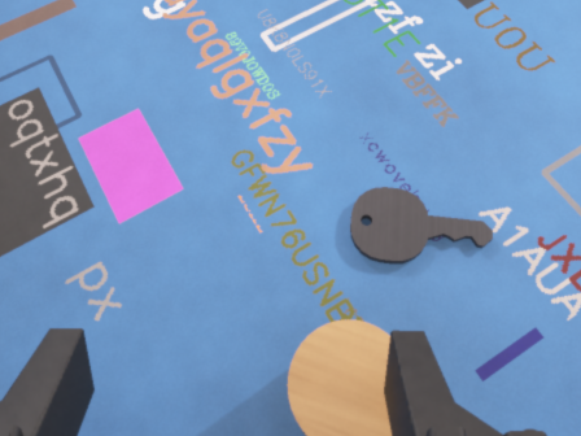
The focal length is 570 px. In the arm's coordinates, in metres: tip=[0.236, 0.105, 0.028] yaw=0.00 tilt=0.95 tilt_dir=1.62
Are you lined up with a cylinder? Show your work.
Cylinder: at (341, 387)
Where the gripper would land if it went straight down: (259, 387)
Error right in the image ≈ 0.024 m
Error up in the image ≈ -0.004 m
Image right, in the arm's axes = (cos(yaw), sin(yaw)) = (cos(0.00), sin(0.00)) = (1.000, 0.000)
Image up, in the arm's axes = (-sin(yaw), cos(yaw)) = (0.000, 1.000)
Move = error right × image right + error up × image up = 0.024 × (1.000, 0.000) + (-0.004) × (0.000, 1.000) = (0.024, -0.004) m
Goal = tip + move = (0.236, 0.105) + (0.024, -0.004) = (0.260, 0.101) m
Distance to move = √(0.024² + (-0.004)²) = 0.024 m
Lined up (within 0.02 m)? 0.024 ≥ 0.02, so no
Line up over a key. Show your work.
Key: at (405, 226)
Where the gripper would land if it went straight down: (259, 387)
Error right in the image ≈ 0.048 m
Error up in the image ≈ 0.050 m
Image right, in the arm's axes = (cos(yaw), sin(yaw)) = (cos(0.00), sin(0.00)) = (1.000, 0.000)
Image up, in the arm's axes = (-sin(yaw), cos(yaw)) = (0.000, 1.000)
Move = error right × image right + error up × image up = 0.048 × (1.000, 0.000) + 0.050 × (0.000, 1.000) = (0.048, 0.050) m
Goal = tip + move = (0.236, 0.105) + (0.048, 0.050) = (0.284, 0.155) m
Distance to move = √(0.048² + 0.050²) = 0.069 m
Lined up already (within 0.02 m)? 0.069 ≥ 0.02, so no
